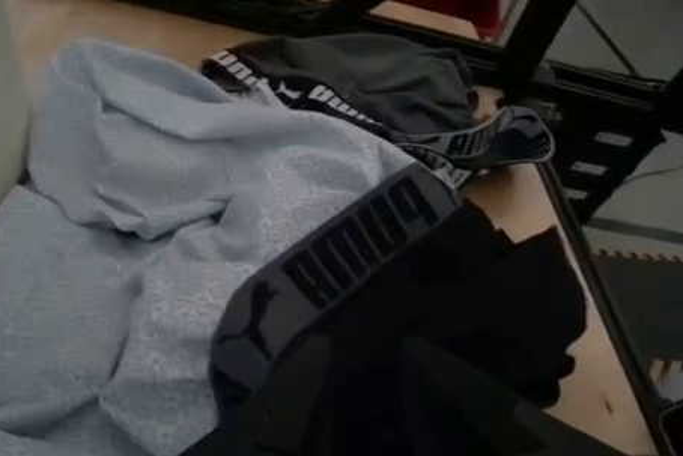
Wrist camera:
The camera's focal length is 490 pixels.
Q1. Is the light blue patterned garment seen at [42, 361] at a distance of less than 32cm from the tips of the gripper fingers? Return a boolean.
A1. true

